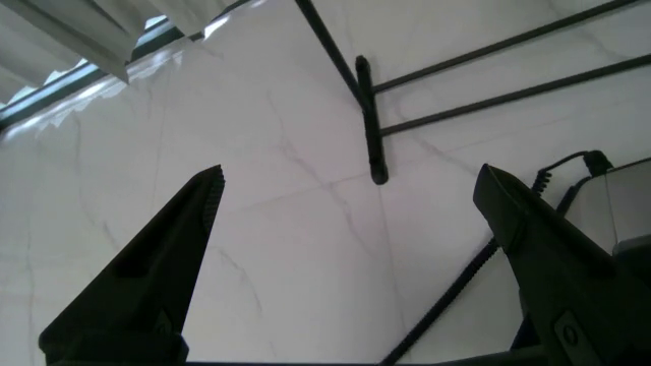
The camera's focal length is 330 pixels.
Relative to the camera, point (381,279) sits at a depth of 0.764 m.
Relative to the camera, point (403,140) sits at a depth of 0.866 m.
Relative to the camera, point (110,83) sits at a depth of 1.573 m.
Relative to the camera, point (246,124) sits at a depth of 1.130 m.
